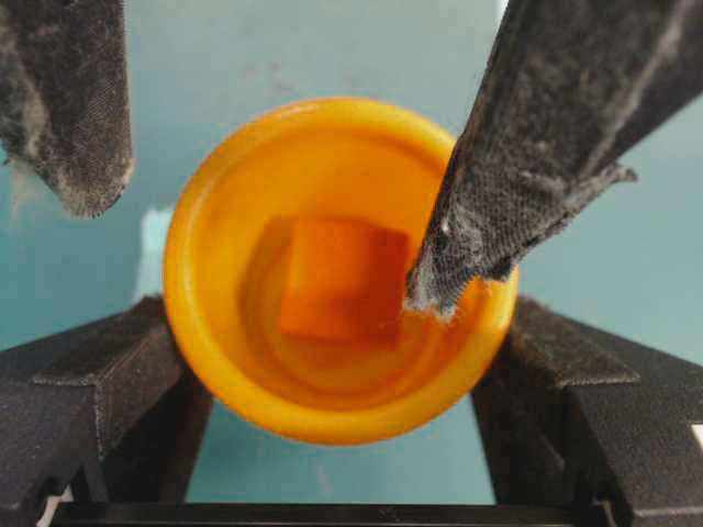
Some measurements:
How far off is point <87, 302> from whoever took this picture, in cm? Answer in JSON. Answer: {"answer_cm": 19.0}
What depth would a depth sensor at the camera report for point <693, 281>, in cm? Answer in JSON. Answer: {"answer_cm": 19.6}
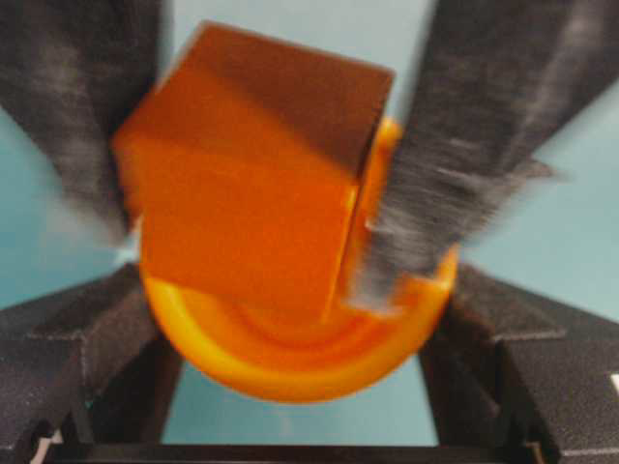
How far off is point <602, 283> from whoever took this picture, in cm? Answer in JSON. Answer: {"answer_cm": 19.5}
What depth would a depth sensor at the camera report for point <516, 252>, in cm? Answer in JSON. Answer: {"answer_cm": 19.4}
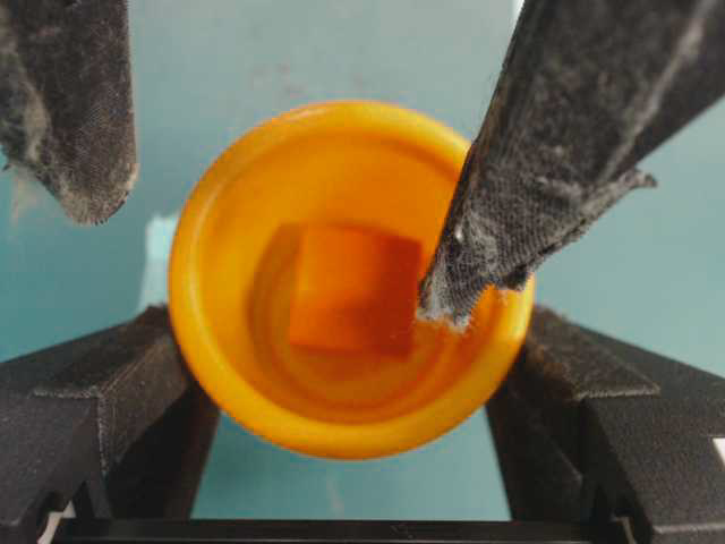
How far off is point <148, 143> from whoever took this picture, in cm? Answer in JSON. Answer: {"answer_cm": 19.4}
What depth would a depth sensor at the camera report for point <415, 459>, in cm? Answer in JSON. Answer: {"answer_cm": 18.8}
